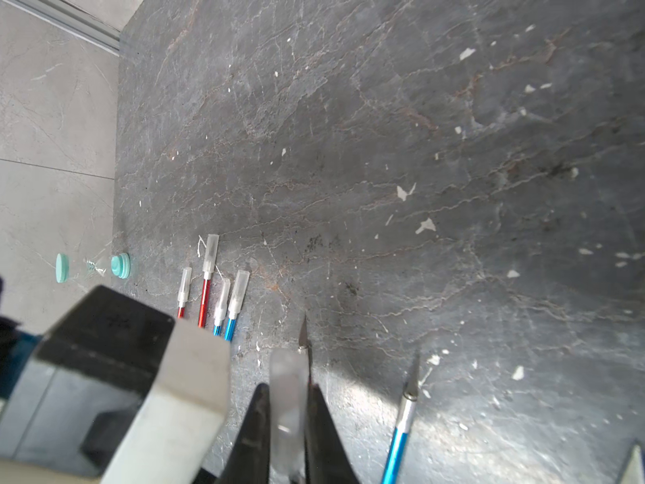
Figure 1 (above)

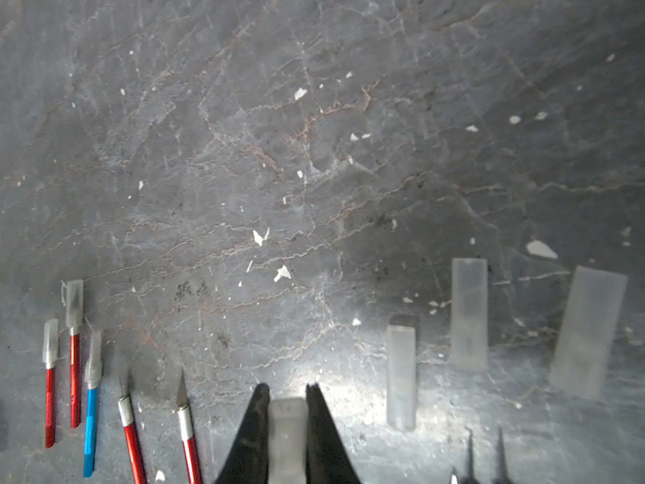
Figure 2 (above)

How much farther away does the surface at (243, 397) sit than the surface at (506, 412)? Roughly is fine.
5 cm
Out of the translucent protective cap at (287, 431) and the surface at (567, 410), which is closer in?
the translucent protective cap at (287, 431)
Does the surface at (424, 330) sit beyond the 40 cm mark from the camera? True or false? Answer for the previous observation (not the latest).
false
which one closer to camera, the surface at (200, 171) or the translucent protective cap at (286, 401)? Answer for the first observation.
the translucent protective cap at (286, 401)
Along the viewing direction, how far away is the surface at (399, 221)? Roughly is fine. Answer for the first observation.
18 cm
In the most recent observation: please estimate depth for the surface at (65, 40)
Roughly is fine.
22 cm
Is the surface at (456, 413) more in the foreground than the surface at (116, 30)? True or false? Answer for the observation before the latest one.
true
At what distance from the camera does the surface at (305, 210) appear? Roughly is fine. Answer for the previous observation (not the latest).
22 cm
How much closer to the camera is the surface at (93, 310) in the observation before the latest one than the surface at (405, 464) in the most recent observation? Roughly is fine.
7 cm
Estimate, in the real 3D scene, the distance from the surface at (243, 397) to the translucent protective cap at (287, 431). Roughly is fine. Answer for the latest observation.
11 cm
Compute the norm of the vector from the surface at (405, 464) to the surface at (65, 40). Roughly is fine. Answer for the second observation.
39 cm
